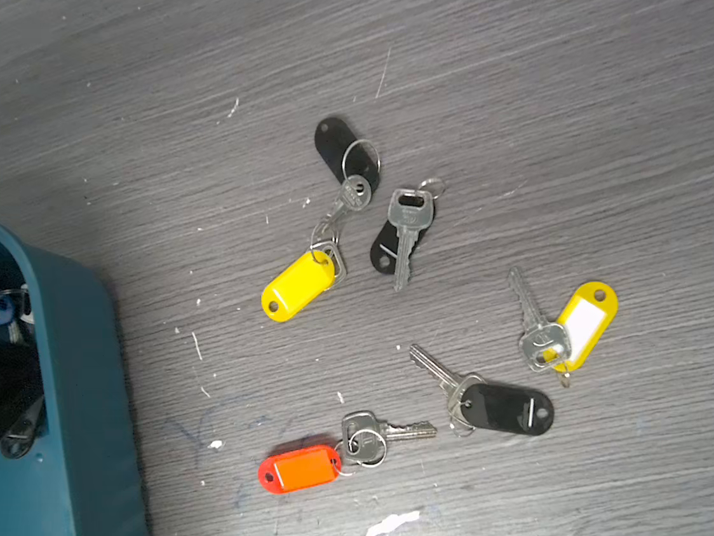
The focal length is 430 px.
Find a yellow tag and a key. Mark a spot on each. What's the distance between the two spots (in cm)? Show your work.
Yellow tag: pixel (307, 276), depth ≈ 24.5 cm
Key: pixel (409, 213), depth ≈ 23.9 cm
Difference in the image plane ≈ 6.7 cm
Depth difference = 24.5 - 23.9 = 0.6 cm
Total distance = sqrt(difference in the image plane^2 + depth difference^2) = sqrt(6.7^2 + 0.6^2) = 6.7 cm
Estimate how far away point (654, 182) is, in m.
0.23
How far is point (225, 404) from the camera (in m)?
0.26
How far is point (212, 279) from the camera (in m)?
0.26
